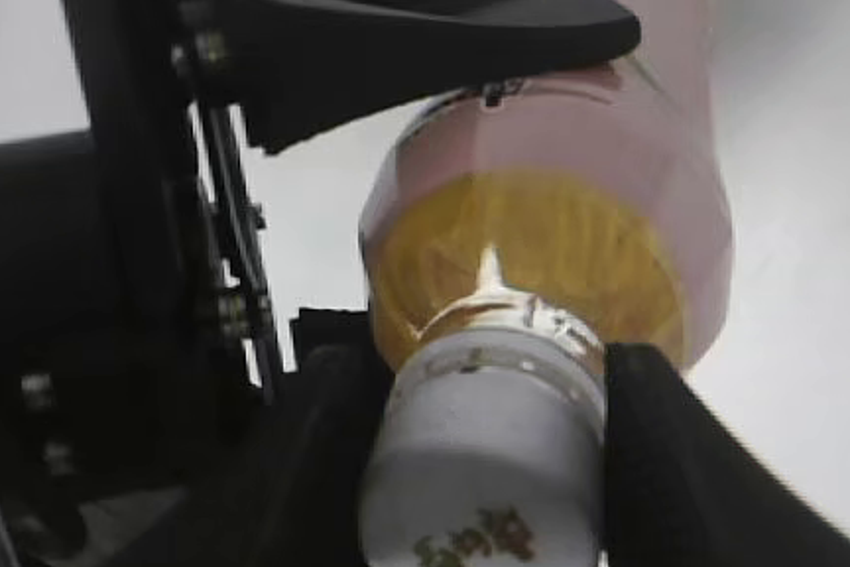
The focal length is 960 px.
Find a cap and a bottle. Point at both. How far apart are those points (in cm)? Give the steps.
Cap: at (481, 499), depth ≈ 10.1 cm
Bottle: at (546, 223), depth ≈ 13.7 cm
Gap in the image plane ≈ 2.9 cm
Depth gap = 13.7 − 10.1 = 3.6 cm
Total distance = √(gap in the image plane² + depth gap²) = √(2.9² + 3.6²) = 4.6 cm
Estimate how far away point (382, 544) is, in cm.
10.4
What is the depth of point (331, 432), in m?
0.095
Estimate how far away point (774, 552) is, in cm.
7.5
